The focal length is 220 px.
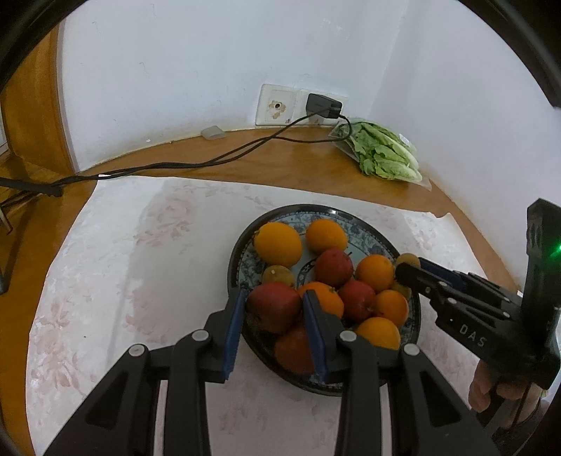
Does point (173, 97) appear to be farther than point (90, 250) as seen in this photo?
Yes

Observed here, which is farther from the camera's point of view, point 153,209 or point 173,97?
point 173,97

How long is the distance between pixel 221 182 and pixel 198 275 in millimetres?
127

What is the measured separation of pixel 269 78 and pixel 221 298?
1.229ft

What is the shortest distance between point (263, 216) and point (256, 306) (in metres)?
0.095

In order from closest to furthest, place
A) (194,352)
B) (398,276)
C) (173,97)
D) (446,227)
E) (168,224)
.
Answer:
(194,352) < (398,276) < (168,224) < (173,97) < (446,227)

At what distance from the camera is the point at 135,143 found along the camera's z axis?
257mm

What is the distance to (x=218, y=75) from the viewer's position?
0.259 meters

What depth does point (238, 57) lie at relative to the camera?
25.0cm

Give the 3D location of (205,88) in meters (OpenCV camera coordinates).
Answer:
(-0.104, -0.237, 0.265)

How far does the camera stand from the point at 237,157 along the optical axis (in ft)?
0.947

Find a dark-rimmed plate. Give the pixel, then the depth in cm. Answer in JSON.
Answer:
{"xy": [315, 209], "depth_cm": 21.6}

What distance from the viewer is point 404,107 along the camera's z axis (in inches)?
17.69

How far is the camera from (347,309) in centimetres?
14.1

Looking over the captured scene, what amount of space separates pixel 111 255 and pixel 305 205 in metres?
0.191

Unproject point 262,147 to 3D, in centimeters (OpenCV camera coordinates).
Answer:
(-1.6, -15.0, 32.8)

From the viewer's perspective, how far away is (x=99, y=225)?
16.2 centimetres

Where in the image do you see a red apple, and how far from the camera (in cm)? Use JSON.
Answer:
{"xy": [271, 312], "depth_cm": 10.8}

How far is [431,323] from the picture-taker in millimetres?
170
